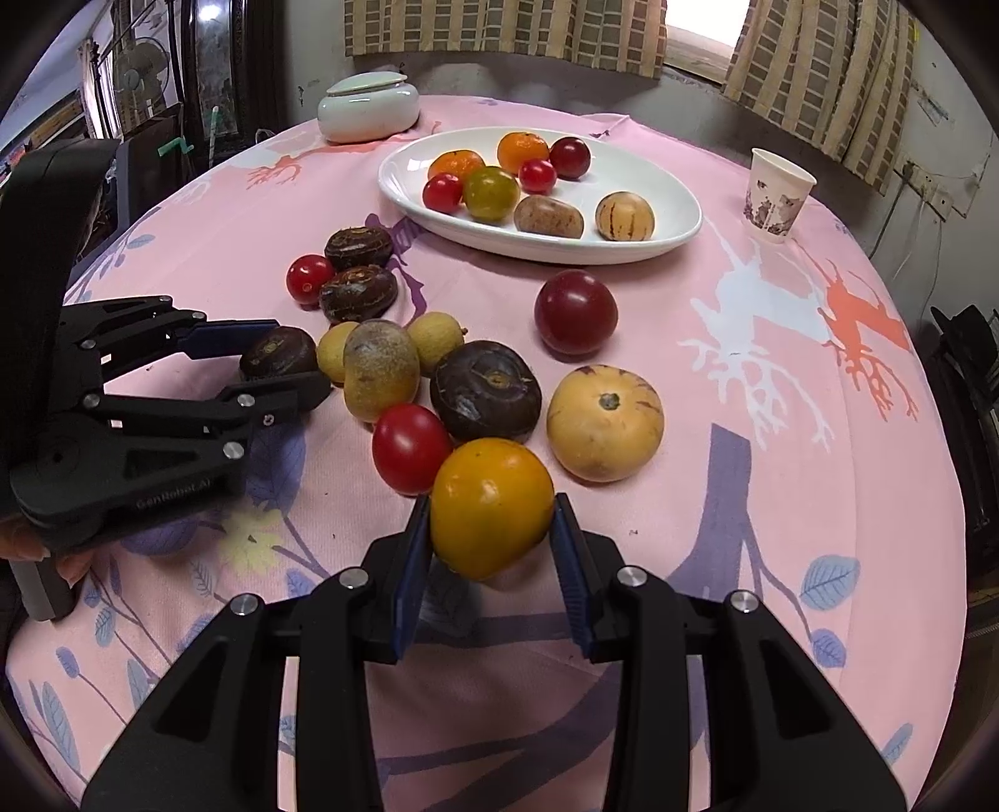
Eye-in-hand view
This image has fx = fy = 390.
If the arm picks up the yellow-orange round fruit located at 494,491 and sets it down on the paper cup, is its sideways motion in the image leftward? no
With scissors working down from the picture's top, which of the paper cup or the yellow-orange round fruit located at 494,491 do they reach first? the paper cup
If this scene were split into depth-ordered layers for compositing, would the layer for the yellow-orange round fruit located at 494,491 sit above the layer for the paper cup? yes
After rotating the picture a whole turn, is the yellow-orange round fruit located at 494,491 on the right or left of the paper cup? left
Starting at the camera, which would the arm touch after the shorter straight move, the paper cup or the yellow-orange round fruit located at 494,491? the yellow-orange round fruit
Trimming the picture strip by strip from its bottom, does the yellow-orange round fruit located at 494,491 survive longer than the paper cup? no
